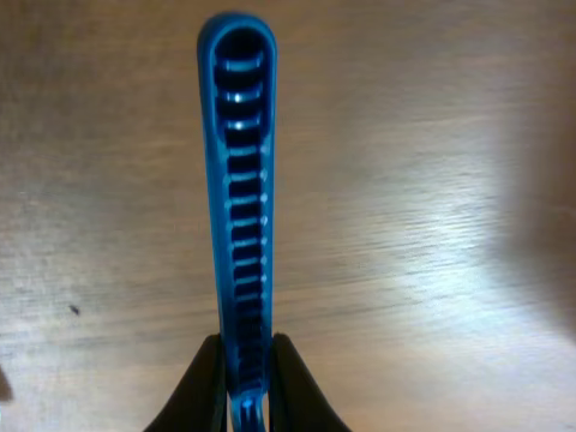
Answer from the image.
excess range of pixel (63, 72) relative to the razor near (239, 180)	42 mm
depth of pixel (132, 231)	133 mm
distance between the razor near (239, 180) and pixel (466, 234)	121 mm
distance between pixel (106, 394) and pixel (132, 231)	90 mm
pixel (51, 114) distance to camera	110 mm
